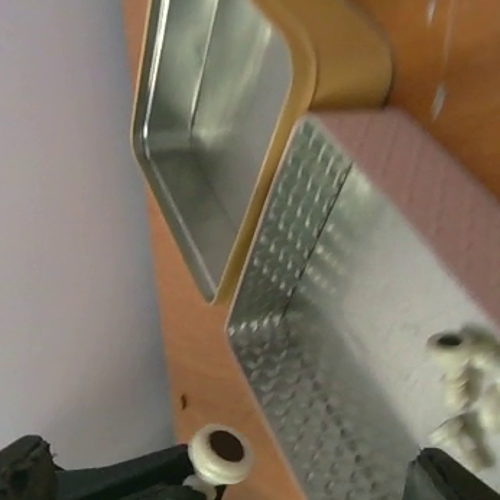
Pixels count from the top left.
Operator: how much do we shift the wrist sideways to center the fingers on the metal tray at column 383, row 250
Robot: For the metal tray at column 383, row 250: 8 cm to the right.
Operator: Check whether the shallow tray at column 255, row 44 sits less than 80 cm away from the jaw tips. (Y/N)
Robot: Y.
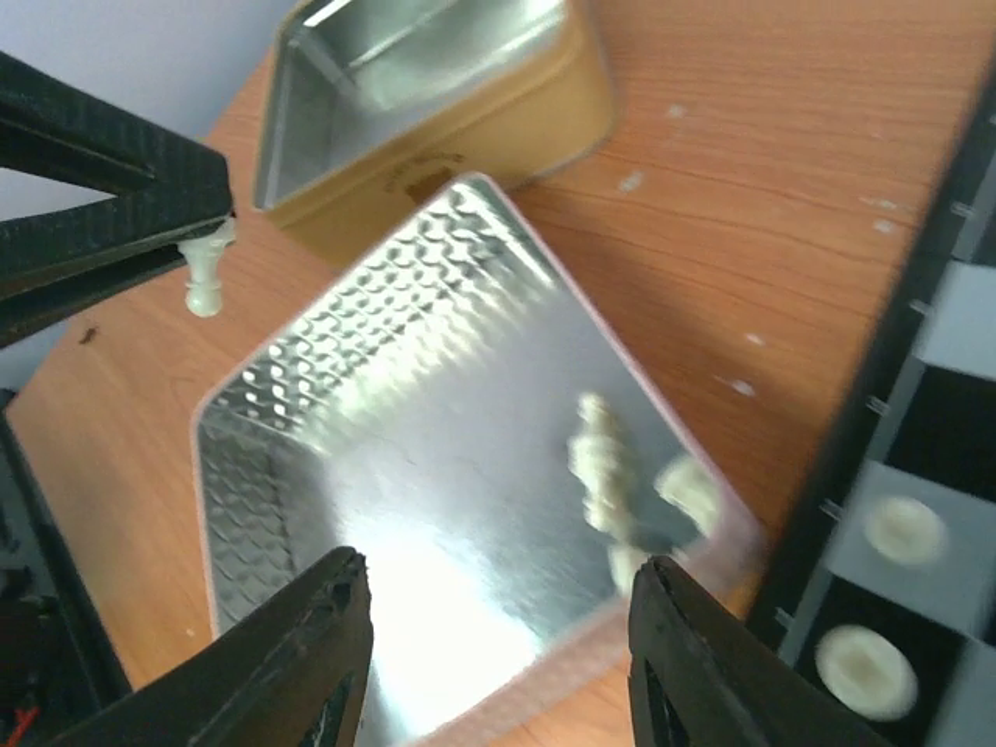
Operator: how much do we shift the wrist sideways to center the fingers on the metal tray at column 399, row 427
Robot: For the metal tray at column 399, row 427: 5 cm to the left.
